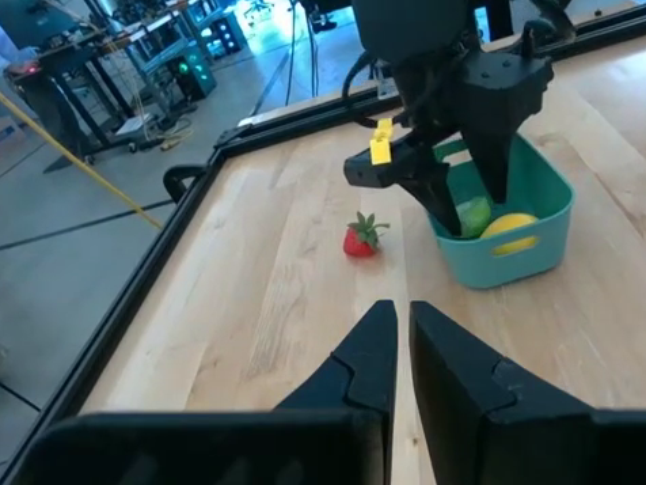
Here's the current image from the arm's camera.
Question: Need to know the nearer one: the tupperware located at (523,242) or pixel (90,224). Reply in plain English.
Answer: That's the tupperware located at (523,242).

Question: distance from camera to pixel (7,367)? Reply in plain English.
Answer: It's 2.051 meters away.

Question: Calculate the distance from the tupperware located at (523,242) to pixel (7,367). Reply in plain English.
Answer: Looks like 2.388 meters.

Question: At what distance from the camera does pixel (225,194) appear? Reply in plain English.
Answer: Roughly 0.654 meters from the viewpoint.

